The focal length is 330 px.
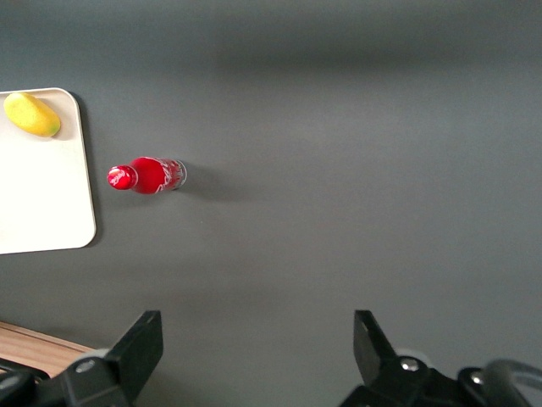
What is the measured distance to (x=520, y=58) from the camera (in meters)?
0.53

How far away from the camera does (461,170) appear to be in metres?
0.55

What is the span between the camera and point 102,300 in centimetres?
57.5

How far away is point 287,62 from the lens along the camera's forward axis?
53.2cm

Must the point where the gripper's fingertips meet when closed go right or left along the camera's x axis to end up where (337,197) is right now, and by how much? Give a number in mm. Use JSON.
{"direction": "right", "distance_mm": 116}

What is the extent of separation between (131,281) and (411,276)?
1.615 feet

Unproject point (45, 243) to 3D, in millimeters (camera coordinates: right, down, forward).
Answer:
(-400, 70, 563)

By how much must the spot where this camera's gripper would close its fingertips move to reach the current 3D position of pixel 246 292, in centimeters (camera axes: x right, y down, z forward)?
(-4.1, 10.2, 41.9)

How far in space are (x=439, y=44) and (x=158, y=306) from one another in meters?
0.65

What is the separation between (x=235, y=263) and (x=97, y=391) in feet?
1.59

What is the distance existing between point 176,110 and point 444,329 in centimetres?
60.6

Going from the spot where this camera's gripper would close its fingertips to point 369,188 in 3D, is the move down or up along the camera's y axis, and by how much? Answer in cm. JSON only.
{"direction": "up", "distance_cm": 7.9}

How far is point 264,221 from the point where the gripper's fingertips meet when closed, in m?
0.41

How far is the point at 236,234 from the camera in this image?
1.846 feet

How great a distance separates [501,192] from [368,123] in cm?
26.1

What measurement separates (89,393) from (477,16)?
2.232 ft

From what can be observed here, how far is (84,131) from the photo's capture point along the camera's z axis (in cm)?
54.2

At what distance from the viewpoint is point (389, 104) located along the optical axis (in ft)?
1.77

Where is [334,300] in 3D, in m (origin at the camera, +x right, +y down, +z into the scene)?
(0.106, 0.171, 0.577)

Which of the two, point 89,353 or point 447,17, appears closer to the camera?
point 447,17

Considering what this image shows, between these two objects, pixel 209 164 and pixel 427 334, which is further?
pixel 427 334

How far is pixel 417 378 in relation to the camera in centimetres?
8.8

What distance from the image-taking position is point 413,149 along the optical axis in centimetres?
54.8

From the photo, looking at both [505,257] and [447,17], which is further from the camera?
[505,257]

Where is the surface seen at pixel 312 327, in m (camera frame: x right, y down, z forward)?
(0.066, 0.221, 0.582)
